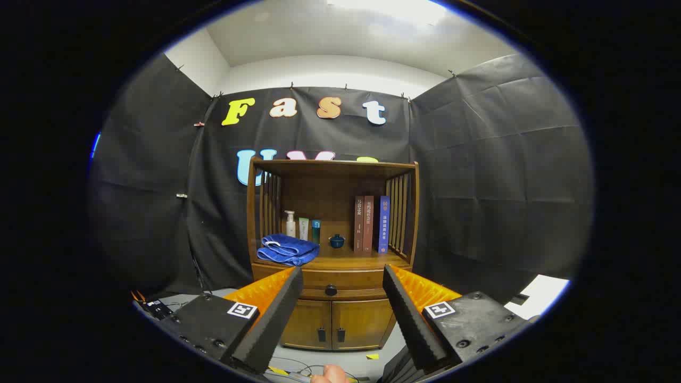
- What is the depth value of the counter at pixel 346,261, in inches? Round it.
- It's about 23 inches away.
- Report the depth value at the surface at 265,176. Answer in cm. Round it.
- The depth is 67 centimetres.
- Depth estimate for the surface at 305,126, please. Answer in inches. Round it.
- I'd say 48 inches.
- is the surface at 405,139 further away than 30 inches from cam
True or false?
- true
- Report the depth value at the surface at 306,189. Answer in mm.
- Depth: 866 millimetres.
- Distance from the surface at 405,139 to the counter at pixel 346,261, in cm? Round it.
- approx 118 centimetres
